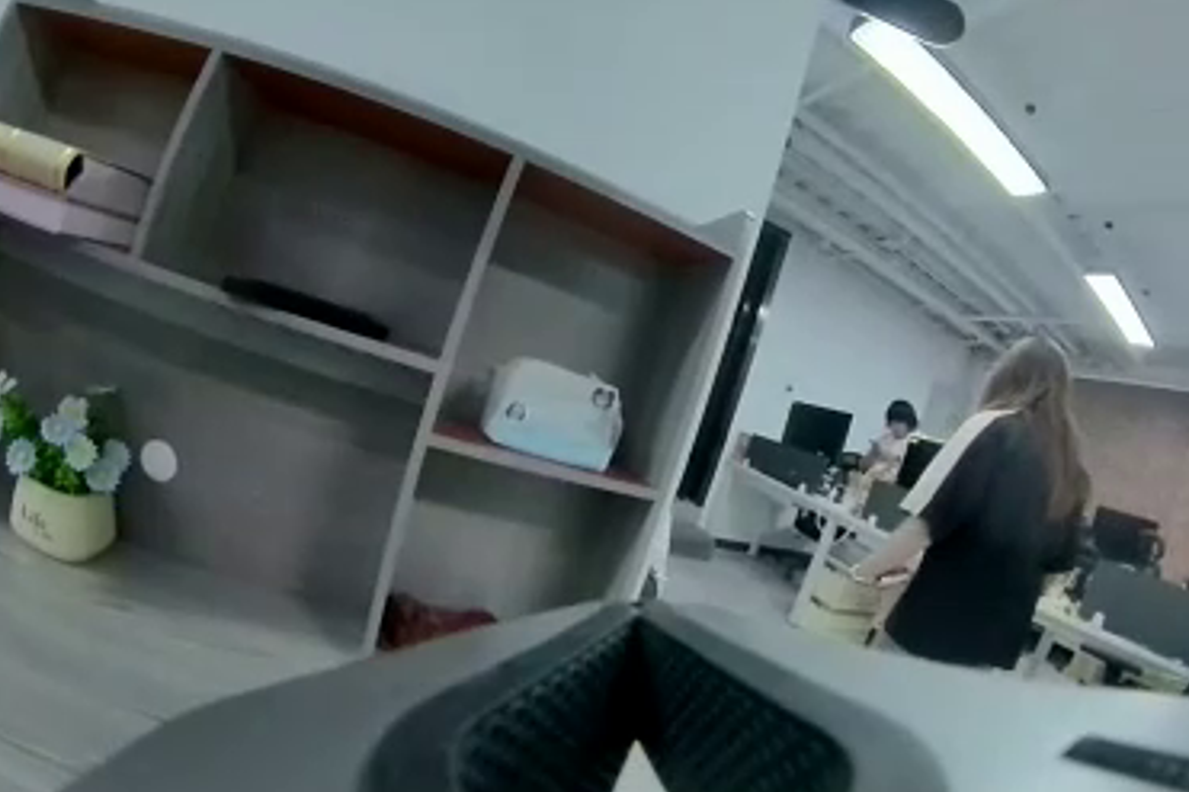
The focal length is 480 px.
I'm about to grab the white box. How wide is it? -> 9.3 cm
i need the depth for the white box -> 48.6 cm
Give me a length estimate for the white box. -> 14.0 cm
